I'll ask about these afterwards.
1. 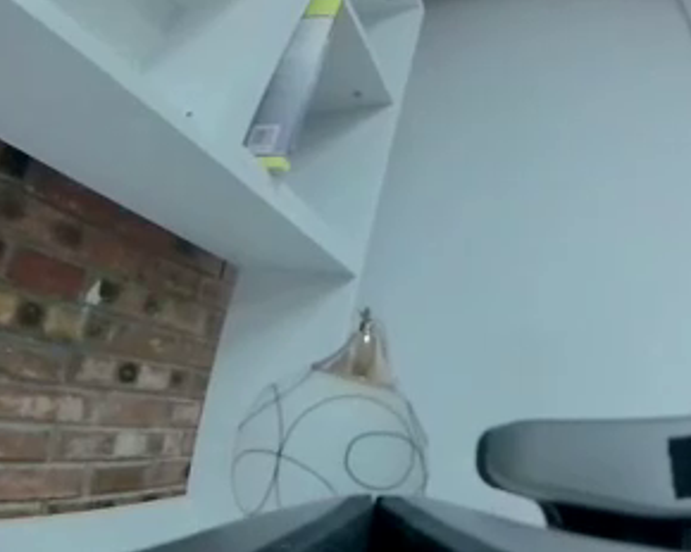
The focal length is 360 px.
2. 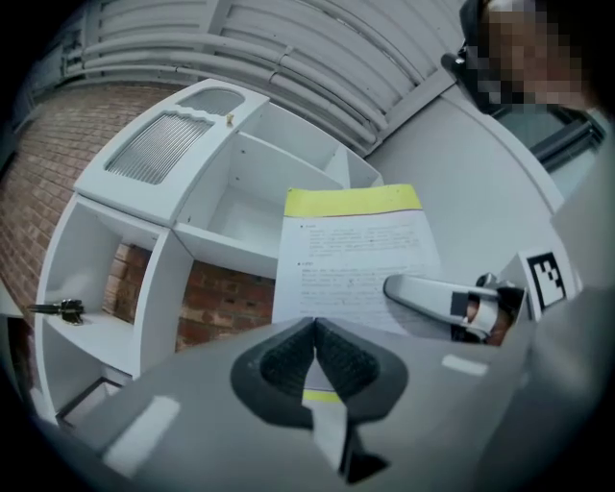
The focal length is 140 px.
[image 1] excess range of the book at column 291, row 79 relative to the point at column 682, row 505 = 30.5 cm
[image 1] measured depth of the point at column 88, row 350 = 45.9 cm
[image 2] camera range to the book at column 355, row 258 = 15.0 cm
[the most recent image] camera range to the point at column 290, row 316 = 13.9 cm
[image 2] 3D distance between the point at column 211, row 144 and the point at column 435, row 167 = 121.0 cm
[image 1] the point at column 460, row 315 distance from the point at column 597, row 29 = 103.3 cm
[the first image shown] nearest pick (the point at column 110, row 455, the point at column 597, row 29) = the point at column 110, row 455
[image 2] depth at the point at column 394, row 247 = 14.5 cm
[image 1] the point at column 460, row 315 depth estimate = 75.6 cm
